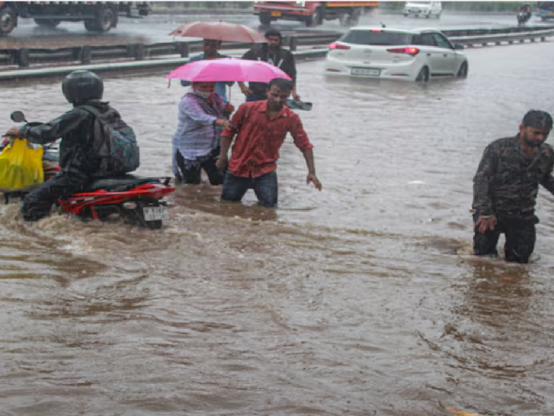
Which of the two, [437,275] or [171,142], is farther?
[171,142]

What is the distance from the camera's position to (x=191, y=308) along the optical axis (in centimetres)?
636

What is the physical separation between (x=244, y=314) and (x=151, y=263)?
1441 mm

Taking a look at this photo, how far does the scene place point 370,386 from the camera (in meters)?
5.15

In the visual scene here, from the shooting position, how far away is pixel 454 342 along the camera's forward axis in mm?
5922

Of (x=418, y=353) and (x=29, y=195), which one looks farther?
(x=29, y=195)

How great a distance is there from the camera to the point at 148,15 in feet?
126

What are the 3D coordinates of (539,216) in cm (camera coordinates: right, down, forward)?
(269, 9, 993)

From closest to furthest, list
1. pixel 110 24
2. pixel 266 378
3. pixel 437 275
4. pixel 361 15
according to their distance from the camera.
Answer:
1. pixel 266 378
2. pixel 437 275
3. pixel 110 24
4. pixel 361 15

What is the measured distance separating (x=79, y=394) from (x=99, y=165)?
151 inches

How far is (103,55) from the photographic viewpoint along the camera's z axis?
915 inches

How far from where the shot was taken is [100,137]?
8.22 metres

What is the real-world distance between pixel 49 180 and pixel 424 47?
53.7 feet

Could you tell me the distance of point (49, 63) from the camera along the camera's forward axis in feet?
72.5

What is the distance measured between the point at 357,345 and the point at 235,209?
3.86 metres

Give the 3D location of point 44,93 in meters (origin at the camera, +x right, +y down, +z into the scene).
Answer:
(-4.25, -2.10, 17.73)

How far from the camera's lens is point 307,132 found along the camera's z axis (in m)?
15.1

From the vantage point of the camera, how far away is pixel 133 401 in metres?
4.82

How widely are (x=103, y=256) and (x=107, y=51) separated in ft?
54.5

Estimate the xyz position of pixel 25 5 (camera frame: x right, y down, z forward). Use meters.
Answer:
(-7.89, -6.34, 30.43)

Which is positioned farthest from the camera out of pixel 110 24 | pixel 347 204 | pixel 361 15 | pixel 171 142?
pixel 361 15

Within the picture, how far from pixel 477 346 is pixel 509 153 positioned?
207 centimetres

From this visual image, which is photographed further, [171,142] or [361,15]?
[361,15]
